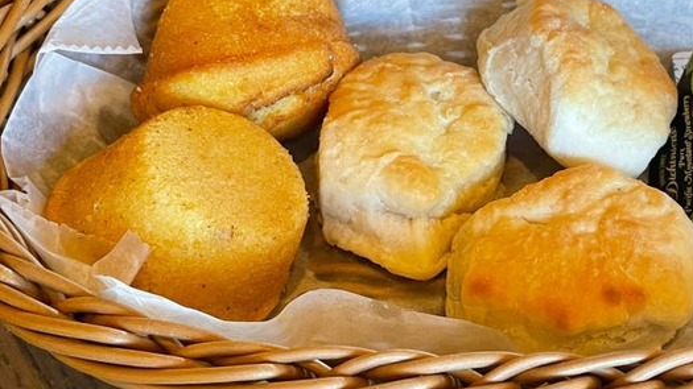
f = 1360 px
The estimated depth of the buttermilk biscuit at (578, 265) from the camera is 318 mm.
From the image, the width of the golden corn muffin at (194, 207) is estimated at 57 mm.
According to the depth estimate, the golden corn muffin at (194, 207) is 322 mm from the camera.
